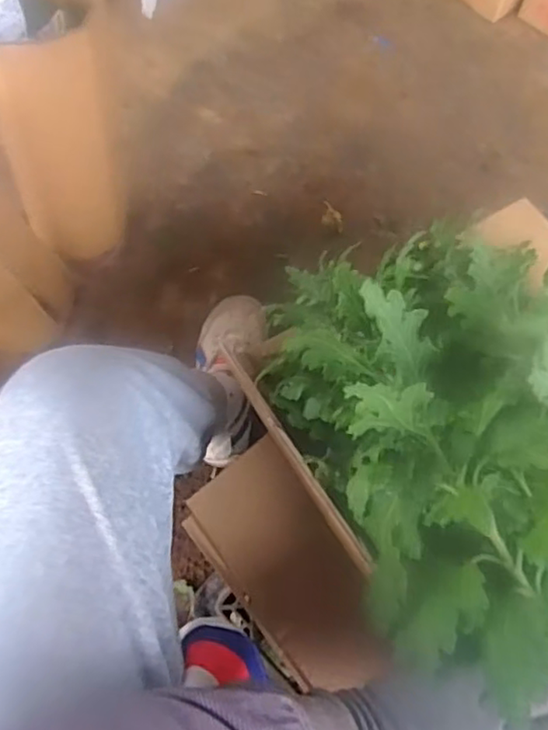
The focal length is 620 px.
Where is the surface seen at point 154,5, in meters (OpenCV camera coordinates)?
(-0.231, -0.699, 1.112)

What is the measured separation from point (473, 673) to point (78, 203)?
66.0 centimetres

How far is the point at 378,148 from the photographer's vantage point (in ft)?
3.490

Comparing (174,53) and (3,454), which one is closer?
(3,454)

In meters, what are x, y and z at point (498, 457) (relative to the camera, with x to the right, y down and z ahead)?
(0.147, 0.058, 0.444)

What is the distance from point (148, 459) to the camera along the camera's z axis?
44.4 cm

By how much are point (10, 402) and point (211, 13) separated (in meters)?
1.030

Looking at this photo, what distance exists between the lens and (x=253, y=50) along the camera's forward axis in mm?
1121

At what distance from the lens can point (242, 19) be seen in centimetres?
113.4

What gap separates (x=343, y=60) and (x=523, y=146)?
35.7 cm

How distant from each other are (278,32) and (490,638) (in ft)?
3.531

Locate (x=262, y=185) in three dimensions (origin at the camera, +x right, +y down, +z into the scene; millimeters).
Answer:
(-20, -303, 1021)

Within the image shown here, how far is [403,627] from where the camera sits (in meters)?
0.442

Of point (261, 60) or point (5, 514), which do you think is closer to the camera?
point (5, 514)

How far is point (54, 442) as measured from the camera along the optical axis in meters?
0.381

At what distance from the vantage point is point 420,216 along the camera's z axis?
3.209 feet

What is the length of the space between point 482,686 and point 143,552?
22.0 cm

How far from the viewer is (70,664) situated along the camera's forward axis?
35.3 cm

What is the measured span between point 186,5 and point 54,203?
2.035 feet

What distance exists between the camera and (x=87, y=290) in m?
0.896

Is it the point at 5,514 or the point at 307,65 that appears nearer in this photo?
the point at 5,514
